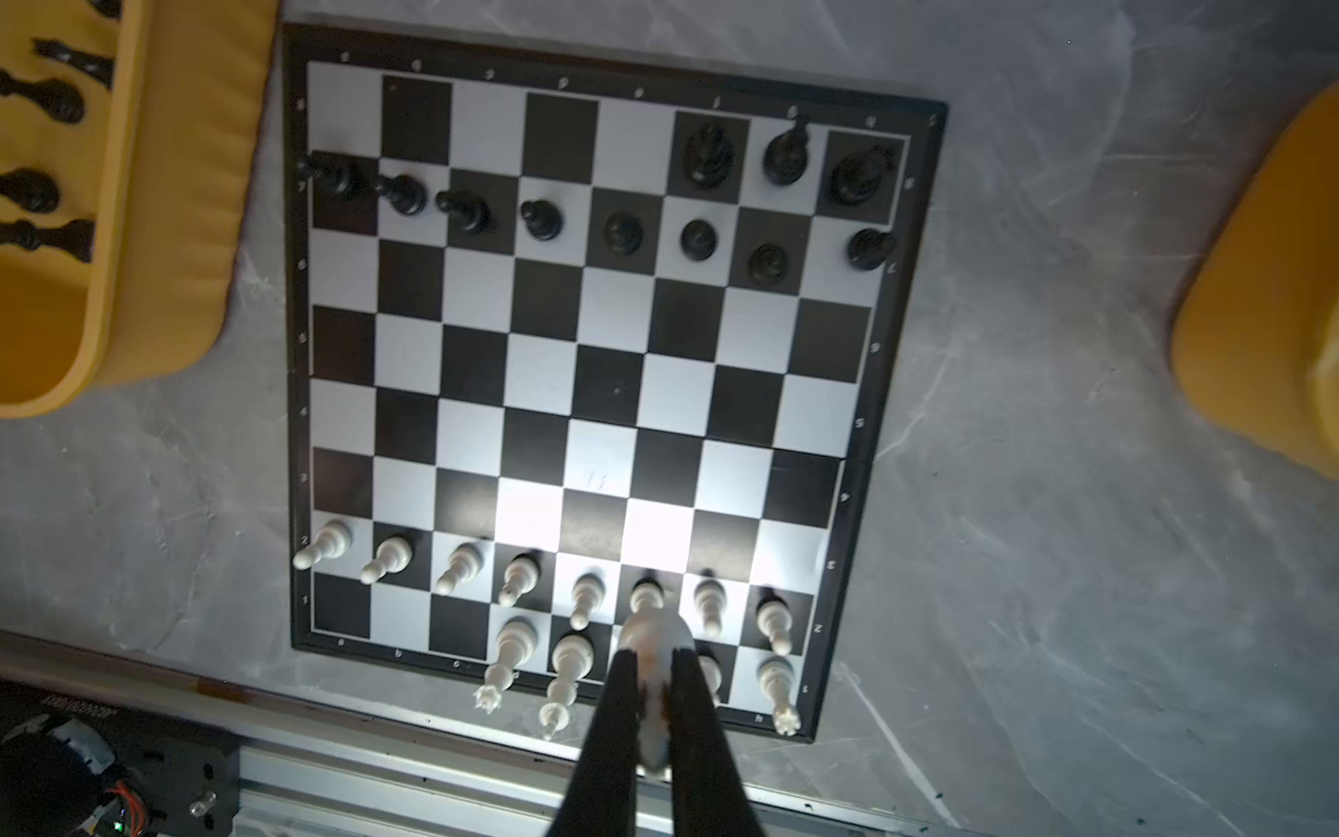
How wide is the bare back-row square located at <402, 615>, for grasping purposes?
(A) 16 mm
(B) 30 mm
B

